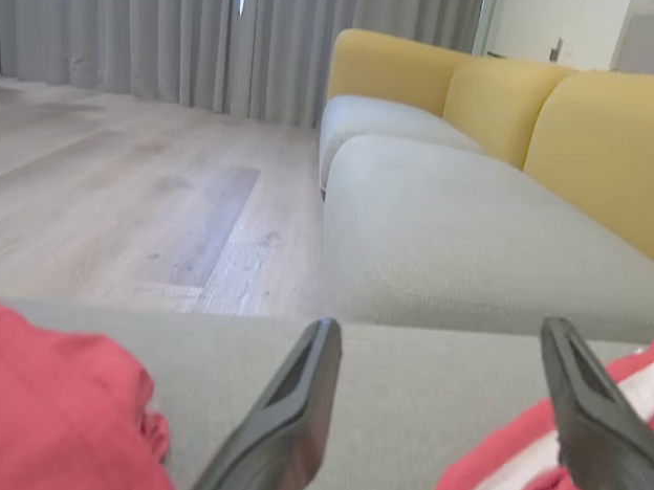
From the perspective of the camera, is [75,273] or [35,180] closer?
[75,273]

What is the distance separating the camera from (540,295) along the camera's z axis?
61.3 centimetres

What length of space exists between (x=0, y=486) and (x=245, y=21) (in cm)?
363.4

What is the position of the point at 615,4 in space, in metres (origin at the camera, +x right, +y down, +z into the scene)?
(1.029, -0.878, 1.740)

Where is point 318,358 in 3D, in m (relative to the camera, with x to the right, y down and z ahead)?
(-0.001, 0.020, 0.092)

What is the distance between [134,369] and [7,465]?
6.1 centimetres

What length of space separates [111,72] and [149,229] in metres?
2.412

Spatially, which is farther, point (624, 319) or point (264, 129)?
point (264, 129)

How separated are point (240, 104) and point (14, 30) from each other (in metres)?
1.313

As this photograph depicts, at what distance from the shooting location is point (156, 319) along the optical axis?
0.403 meters

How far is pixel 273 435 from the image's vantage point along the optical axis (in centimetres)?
7.7

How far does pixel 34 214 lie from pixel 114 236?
9.36 inches

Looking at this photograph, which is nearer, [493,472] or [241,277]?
[493,472]

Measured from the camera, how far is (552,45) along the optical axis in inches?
87.79

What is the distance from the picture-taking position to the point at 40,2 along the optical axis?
135.83 inches

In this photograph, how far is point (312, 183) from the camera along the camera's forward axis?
228.4cm

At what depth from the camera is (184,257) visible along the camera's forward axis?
1.425 metres

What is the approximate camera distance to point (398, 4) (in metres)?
3.448

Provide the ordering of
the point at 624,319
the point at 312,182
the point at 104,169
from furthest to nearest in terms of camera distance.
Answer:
the point at 312,182
the point at 104,169
the point at 624,319

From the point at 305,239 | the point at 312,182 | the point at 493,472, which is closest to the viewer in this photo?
the point at 493,472

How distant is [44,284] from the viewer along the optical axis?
1.199m

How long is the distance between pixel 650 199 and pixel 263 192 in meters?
1.451

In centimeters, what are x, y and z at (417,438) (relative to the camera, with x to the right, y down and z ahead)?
(5.1, 11.1, 28.1)
